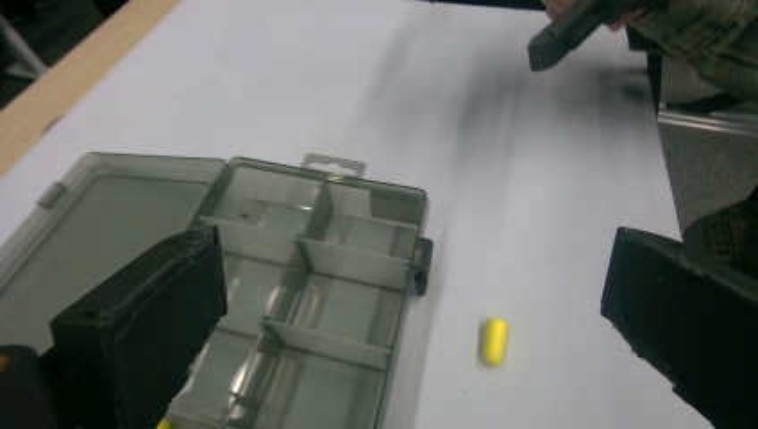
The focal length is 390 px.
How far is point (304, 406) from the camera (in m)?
0.207
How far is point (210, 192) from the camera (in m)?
0.247
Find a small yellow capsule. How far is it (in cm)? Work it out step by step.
Location: (496, 328)
Endpoints: (494, 319), (494, 365)
Size in the image = 365 - 319 = 46 px
True size: about 2.5 cm
Distance = focal length * true size / size in the image = 390 * 2.5 / 46 = 21.2 cm
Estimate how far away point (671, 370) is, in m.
0.071
